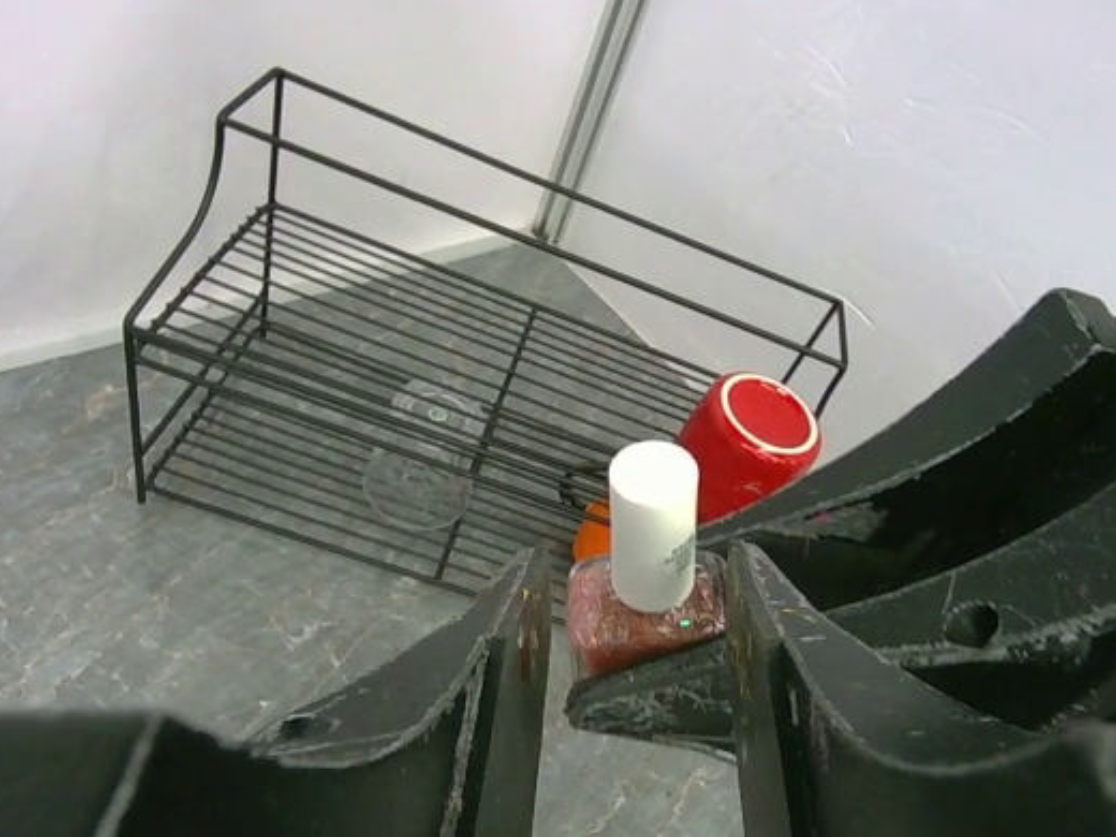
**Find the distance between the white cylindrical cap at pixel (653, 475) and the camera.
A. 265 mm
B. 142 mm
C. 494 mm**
B

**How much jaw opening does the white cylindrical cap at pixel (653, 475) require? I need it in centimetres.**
1.5 cm

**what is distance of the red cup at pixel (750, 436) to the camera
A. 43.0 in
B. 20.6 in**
B

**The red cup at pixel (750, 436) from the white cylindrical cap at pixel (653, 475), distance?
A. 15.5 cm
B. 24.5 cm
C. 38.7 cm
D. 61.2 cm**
C

